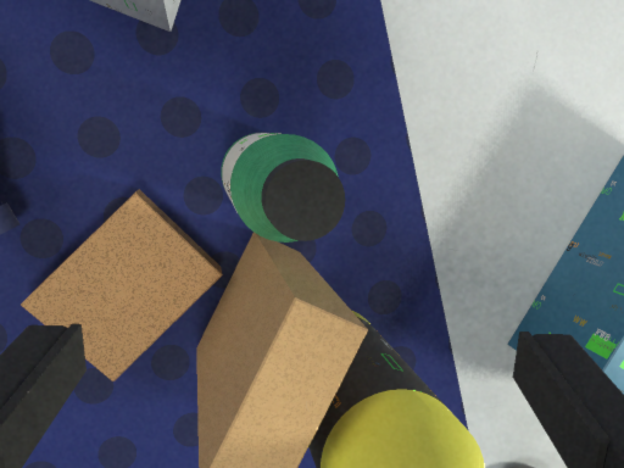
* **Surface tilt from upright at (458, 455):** 26 deg
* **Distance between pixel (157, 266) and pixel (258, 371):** 14 cm
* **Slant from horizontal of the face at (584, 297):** 90 deg
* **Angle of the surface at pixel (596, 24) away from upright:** 90 deg
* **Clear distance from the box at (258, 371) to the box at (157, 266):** 1 cm
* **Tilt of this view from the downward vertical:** 15 deg
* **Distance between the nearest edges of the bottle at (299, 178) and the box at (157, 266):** 3 cm
